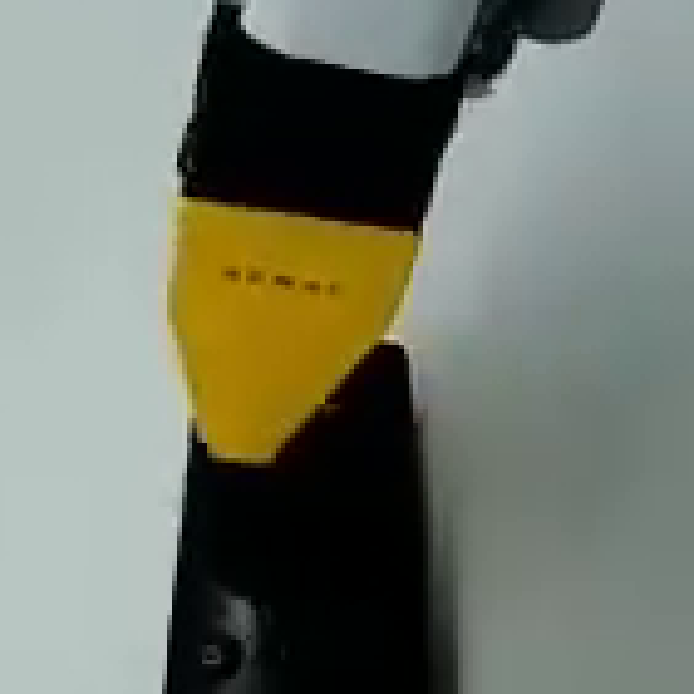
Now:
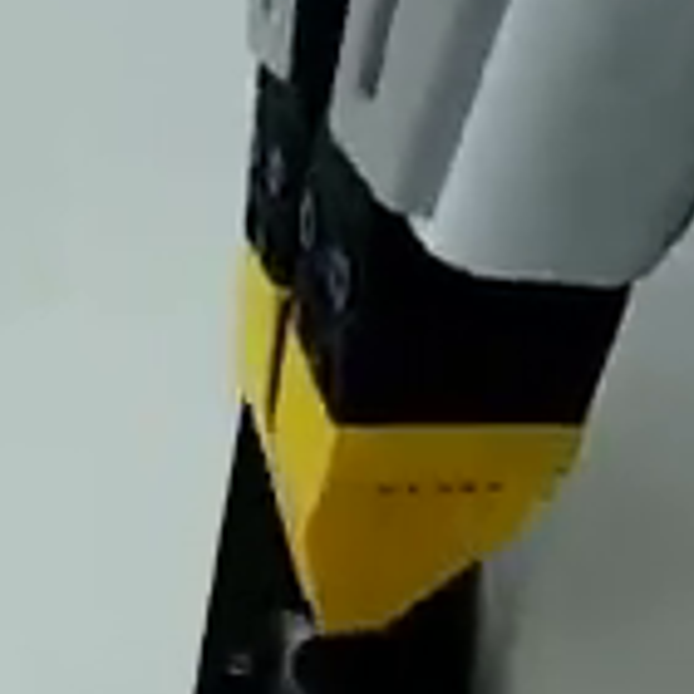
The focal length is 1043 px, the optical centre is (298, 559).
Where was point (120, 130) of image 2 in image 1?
[113, 149]
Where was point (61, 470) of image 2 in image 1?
[57, 484]
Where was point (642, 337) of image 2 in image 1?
[634, 336]
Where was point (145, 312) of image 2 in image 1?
[139, 327]
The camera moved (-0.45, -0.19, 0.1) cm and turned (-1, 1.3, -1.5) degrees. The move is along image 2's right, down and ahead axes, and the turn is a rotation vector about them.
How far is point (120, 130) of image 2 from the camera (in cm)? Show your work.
Same point in image 1: (113, 149)
Lens distortion: too large to triangulate
Depth by eye: about 22.7 cm
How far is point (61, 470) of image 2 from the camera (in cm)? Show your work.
Same point in image 1: (57, 484)
Lens distortion: small
Without the rotation = (57, 484) rotated by (1, -1.3, 1.5) degrees = (34, 459)
Disparity in x = 34 - 61 = -27 px
Pixels from centre = 34 - 298 = -264 px
Depth = (focal length * move right - pixels from centre * move ahead) / disparity = (1043 * (-0.45) - (-264) * 0.1) / (-27) = (-469.35 - (-26.4)) / (-27) = -442.95 / (-27) = 16.4 cm
